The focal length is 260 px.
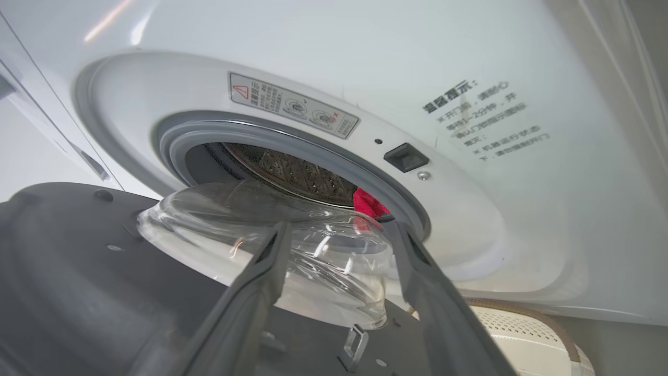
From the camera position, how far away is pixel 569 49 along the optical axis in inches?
2.83

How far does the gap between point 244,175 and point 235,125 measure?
9.87 inches

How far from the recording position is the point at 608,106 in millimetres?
83

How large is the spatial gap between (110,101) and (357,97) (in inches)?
8.76

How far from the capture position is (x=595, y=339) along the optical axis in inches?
14.13

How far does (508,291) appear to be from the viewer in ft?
1.049

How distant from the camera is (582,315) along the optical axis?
12.57 inches

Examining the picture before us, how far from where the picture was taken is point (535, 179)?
12.3cm

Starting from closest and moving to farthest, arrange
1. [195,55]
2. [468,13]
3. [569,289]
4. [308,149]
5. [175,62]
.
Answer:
1. [468,13]
2. [195,55]
3. [175,62]
4. [308,149]
5. [569,289]

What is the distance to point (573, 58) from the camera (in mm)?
73

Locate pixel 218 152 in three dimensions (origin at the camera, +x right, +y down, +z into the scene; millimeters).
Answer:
(-171, -86, 376)

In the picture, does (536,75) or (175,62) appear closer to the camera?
(536,75)

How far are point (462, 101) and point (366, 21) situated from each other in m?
0.046

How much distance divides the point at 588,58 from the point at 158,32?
0.543ft

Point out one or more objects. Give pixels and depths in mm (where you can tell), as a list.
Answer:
- red clothes (368, 202)
- washing machine (365, 53): 92 mm

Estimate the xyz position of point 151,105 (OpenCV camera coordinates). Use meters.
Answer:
(-0.146, -0.085, 0.200)

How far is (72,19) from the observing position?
115 millimetres

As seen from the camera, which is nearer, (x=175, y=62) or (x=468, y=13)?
(x=468, y=13)
